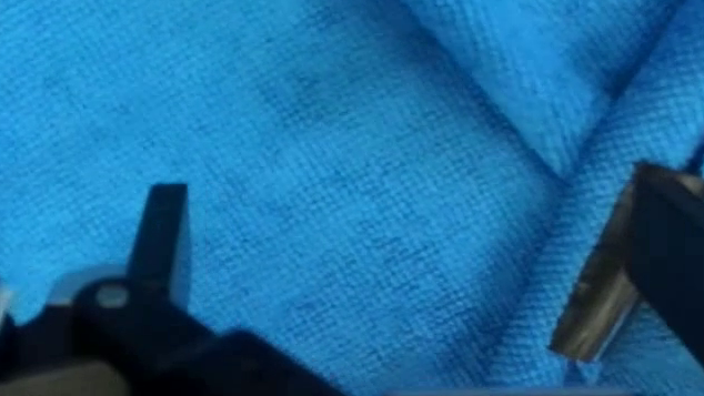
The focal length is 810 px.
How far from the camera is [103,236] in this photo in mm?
188

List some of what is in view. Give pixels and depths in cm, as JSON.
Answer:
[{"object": "cloth", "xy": [277, 88], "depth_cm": 18.4}]

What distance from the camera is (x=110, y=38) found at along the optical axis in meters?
0.176

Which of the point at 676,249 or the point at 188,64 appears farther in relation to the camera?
the point at 188,64

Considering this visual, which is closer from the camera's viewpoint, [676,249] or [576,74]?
[676,249]

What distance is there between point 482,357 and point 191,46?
102mm

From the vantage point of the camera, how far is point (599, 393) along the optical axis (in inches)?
4.04

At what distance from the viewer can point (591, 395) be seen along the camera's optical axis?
10.3 centimetres

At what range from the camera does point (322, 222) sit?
19.3 centimetres

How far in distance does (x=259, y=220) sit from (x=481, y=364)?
0.065 meters

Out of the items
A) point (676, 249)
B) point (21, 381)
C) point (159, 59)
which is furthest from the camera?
point (159, 59)

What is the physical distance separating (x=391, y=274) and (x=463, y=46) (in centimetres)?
5.7

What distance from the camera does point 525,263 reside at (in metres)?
0.201

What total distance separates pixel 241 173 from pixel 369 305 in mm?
44

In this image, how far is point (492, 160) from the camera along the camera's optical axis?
0.635 feet

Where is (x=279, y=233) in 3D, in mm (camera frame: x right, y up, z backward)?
(-17, -8, -193)

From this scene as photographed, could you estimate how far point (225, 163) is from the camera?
187mm

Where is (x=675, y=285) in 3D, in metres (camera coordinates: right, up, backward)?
(0.057, -0.015, -0.153)
